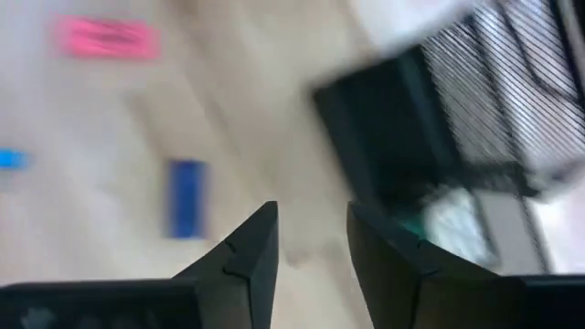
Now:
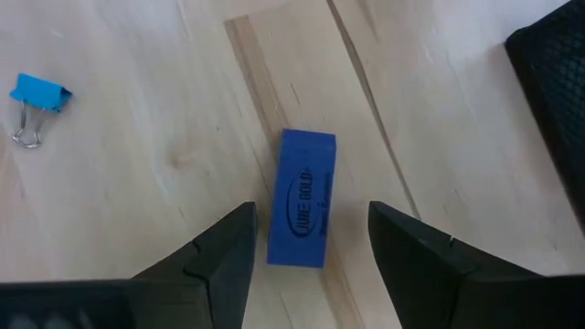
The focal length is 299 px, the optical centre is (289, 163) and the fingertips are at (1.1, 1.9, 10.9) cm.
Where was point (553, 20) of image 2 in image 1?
[344, 82]
